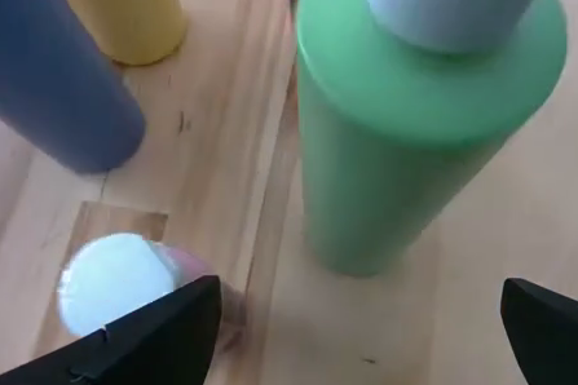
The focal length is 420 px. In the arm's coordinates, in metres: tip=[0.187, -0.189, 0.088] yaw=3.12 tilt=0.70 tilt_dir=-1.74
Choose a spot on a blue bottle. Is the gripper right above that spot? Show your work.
Blue bottle: at (27, 76)
Going straight down, the gripper lands at: (319, 333)
Gap right in the image ≈ -0.113 m
Gap up in the image ≈ 0.083 m
Image right, in the arm's axes = (cos(yaw), sin(yaw)) = (cos(3.12), sin(3.12)) = (-1.000, 0.022)
Image up, in the arm's axes = (-sin(yaw), cos(yaw)) = (-0.022, -1.000)
Move = gap right × image right + gap up × image up = -0.113 × (-1.000, 0.022) + 0.083 × (-0.022, -1.000) = (0.111, -0.085) m
New position = tip + move = (0.187, -0.189) + (0.111, -0.085) = (0.298, -0.274) m
Distance to move = √(0.111² + (-0.085)²) = 0.140 m
Lined up (within 0.02 m)? 0.140 ≥ 0.02, so no
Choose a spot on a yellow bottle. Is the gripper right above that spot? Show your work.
Yellow bottle: at (132, 23)
Going straight down, the gripper lands at: (319, 333)
Gap right in the image ≈ -0.096 m
Gap up in the image ≈ 0.146 m
Image right, in the arm's axes = (cos(yaw), sin(yaw)) = (cos(3.12), sin(3.12)) = (-1.000, 0.022)
Image up, in the arm's axes = (-sin(yaw), cos(yaw)) = (-0.022, -1.000)
Move = gap right × image right + gap up × image up = -0.096 × (-1.000, 0.022) + 0.146 × (-0.022, -1.000) = (0.093, -0.148) m
New position = tip + move = (0.187, -0.189) + (0.093, -0.148) = (0.280, -0.337) m
Distance to move = √(0.093² + (-0.148)²) = 0.175 m
Lined up (within 0.02 m)? 0.175 ≥ 0.02, so no
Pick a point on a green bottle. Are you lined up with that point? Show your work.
Green bottle: at (402, 135)
Going straight down, the gripper lands at: (319, 333)
Gap right in the image ≈ -0.001 m
Gap up in the image ≈ 0.021 m
Image right, in the arm's axes = (cos(yaw), sin(yaw)) = (cos(3.12), sin(3.12)) = (-1.000, 0.022)
Image up, in the arm's axes = (-sin(yaw), cos(yaw)) = (-0.022, -1.000)
Move = gap right × image right + gap up × image up = -0.001 × (-1.000, 0.022) + 0.021 × (-0.022, -1.000) = (0.001, -0.021) m
New position = tip + move = (0.187, -0.189) + (0.001, -0.021) = (0.188, -0.210) m
Distance to move = √(0.001² + (-0.021)²) = 0.021 m
Lined up (within 0.02 m)? 0.021 ≥ 0.02, so no
